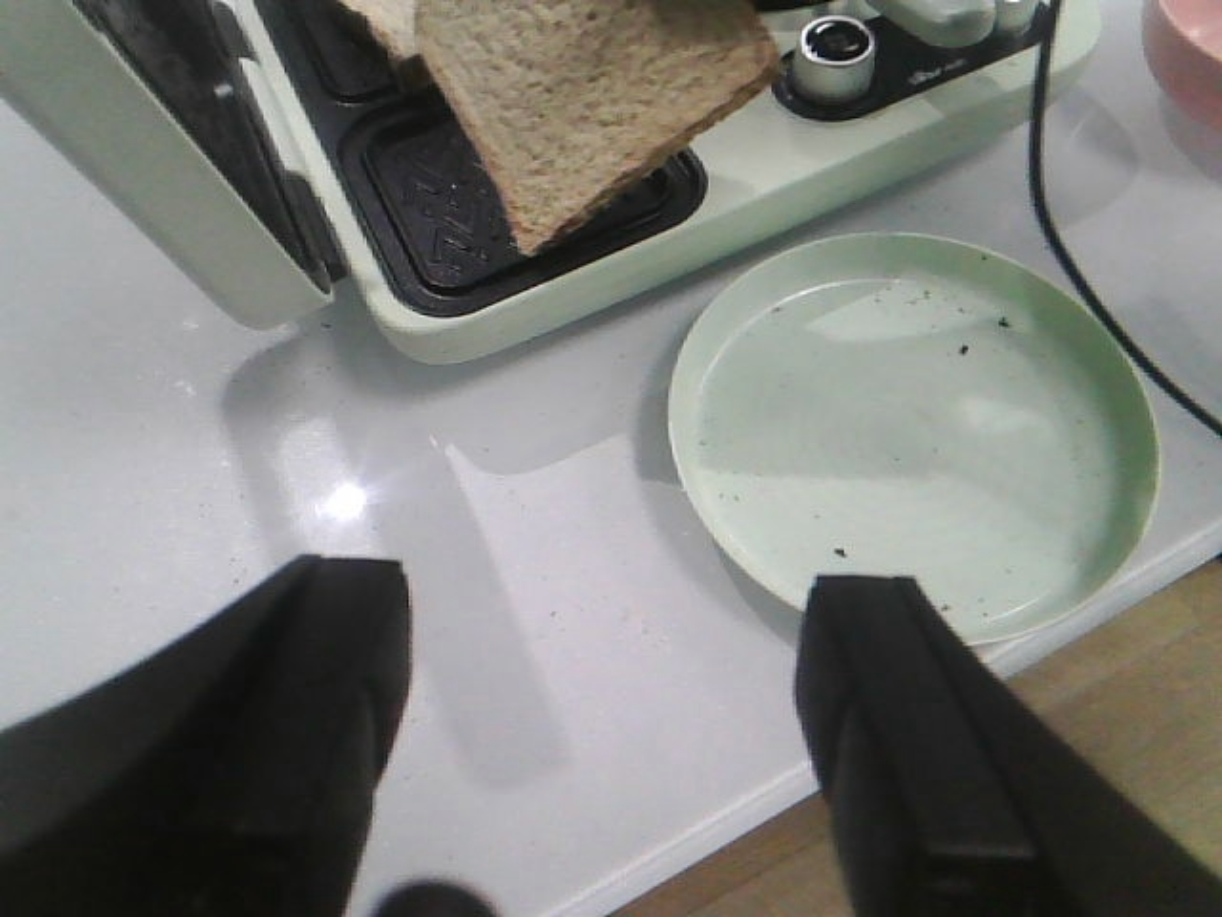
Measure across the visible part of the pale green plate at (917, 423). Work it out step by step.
Physical span ≈ 18.3 cm
Opposite edges: (670, 383), (1158, 481)
Span in the image = √((1158 − 670)² + (481 − 383)²) = 498 px
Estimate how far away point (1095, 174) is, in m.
0.443
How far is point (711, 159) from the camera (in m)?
0.388
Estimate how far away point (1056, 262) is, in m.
0.419
